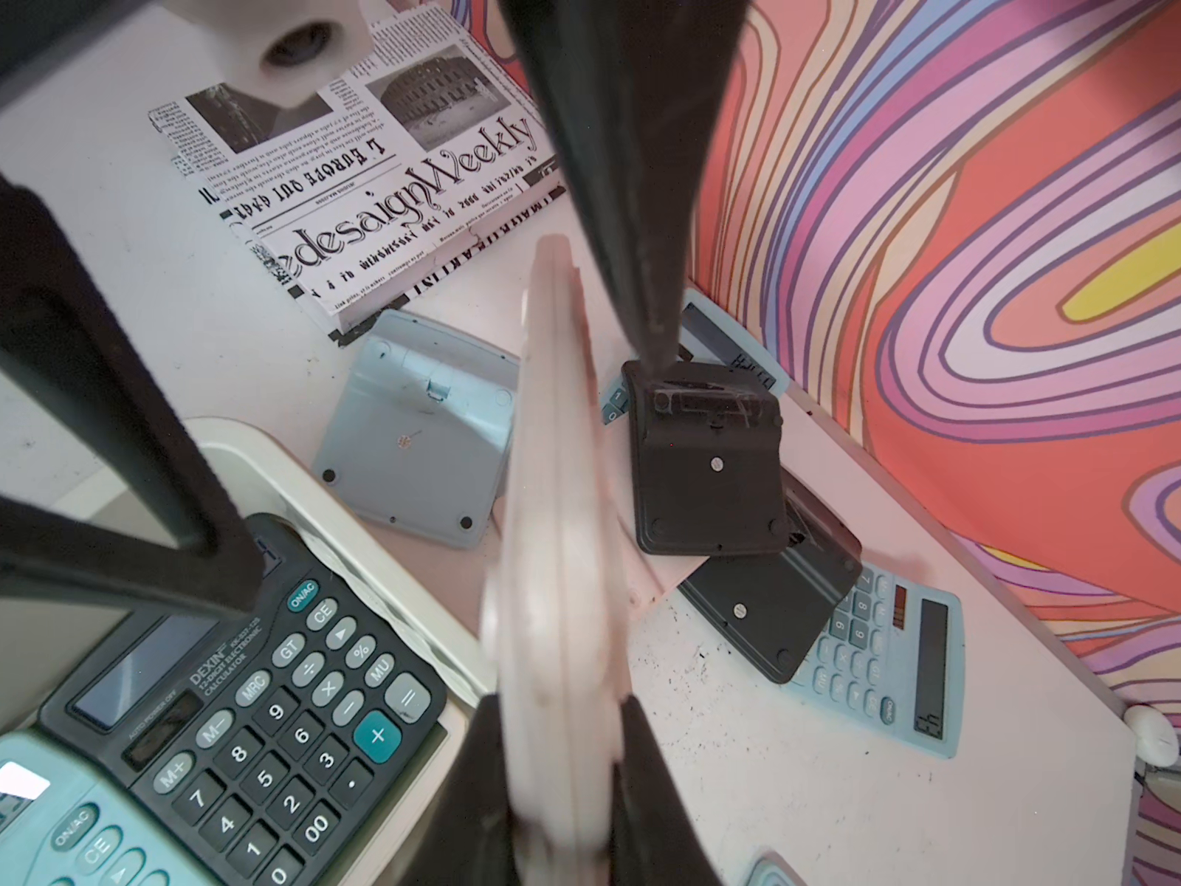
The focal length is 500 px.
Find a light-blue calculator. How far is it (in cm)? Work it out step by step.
Pixel: (881, 669)
Opposite edges: (868, 725), (925, 586)
Size in pixels = √((925 − 868)² + (725 − 586)²) = 150 px
Real size ≈ 12.2 cm
Depth = focal length × real size / size in pixels = 500 × 12.2 / 150 = 40.7 cm
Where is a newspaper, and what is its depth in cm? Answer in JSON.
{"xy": [365, 186], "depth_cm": 35.5}
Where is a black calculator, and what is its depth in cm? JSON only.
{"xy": [256, 724], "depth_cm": 24.4}
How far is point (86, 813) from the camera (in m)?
0.22
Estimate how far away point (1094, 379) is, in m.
0.36
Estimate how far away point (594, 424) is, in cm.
7.4
